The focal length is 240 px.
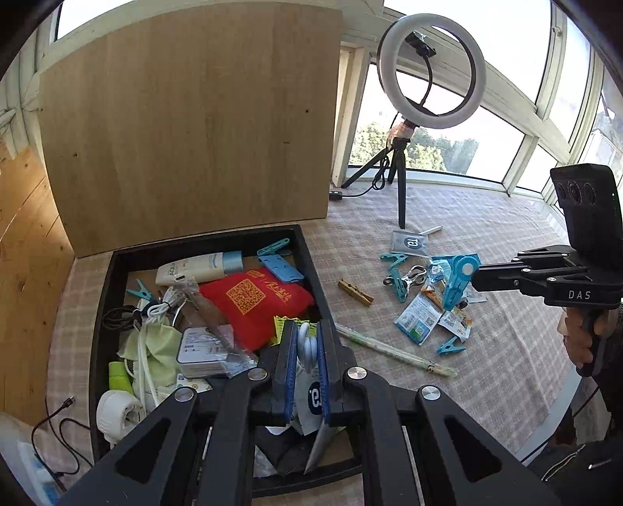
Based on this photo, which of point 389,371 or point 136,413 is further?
point 389,371

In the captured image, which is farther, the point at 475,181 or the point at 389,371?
the point at 475,181

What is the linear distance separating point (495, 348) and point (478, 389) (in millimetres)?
95

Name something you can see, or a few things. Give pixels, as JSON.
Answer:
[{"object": "checked cloth", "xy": [506, 350]}, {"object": "white cable", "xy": [308, 346]}, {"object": "black tray", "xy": [103, 308]}]

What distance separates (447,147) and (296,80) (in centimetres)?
56.6

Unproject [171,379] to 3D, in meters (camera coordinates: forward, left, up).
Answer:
(0.225, 0.161, -0.137)

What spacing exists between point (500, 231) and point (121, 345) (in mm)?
933

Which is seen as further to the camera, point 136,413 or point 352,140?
point 352,140

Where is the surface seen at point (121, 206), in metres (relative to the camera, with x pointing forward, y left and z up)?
(0.316, 0.327, 0.100)

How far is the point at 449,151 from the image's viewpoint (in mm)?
613

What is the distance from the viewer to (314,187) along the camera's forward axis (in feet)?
1.377

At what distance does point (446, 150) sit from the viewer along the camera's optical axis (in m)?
0.609

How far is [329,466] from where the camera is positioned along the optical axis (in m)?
0.194

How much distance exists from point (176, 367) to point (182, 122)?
0.341 m

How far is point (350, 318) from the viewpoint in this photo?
0.332 m

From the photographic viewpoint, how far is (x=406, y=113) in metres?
0.352

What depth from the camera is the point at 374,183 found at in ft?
1.566

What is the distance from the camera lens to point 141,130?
0.260m
